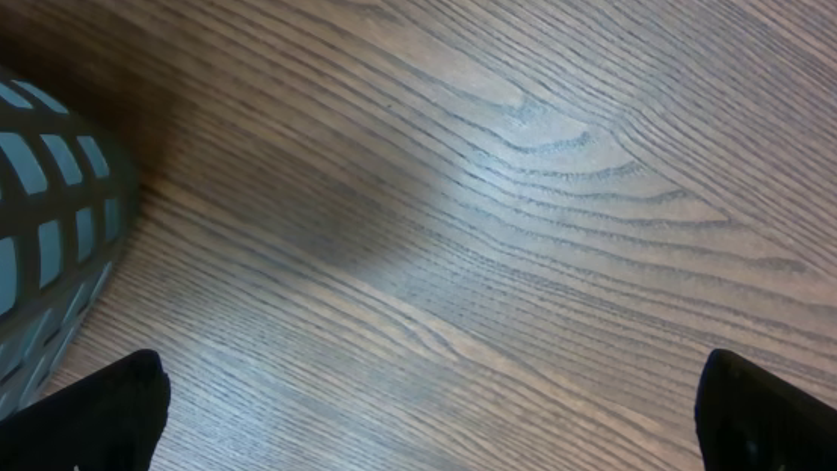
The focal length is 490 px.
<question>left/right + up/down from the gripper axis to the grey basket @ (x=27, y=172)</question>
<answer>10.6 cm left and 2.1 cm up</answer>
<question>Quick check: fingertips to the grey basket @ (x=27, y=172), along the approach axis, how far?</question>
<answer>5.6 cm</answer>
